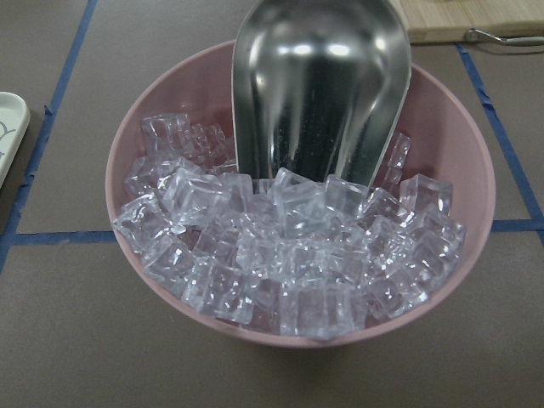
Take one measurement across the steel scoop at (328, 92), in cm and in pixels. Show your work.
True size ~ 10.0 cm
Edges: (233, 92), (406, 92)
Size in pixels = 406 - 233 = 173 px
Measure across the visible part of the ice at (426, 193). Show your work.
True size ~ 2.9 cm
Edges: (400, 190), (451, 196)
Size in pixels = sqrt((451 - 400)**2 + (196 - 190)**2) = 51 px
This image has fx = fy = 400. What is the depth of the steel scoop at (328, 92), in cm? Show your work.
Distance = focal length * true size / size in pixels = 400 * 10.0 / 173 = 23.1 cm
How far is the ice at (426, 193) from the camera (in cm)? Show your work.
Distance = focal length * true size / size in pixels = 400 * 2.9 / 51 = 22.7 cm
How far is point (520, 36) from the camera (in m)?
0.415
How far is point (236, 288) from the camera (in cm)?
18.1
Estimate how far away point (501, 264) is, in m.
0.281
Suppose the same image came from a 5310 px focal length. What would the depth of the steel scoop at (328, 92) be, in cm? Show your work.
Distance = focal length * true size / size in pixels = 5310 * 10.0 / 173 = 306.9 cm
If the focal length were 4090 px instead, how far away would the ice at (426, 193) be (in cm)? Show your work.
Distance = focal length * true size / size in pixels = 4090 * 2.9 / 51 = 232.6 cm
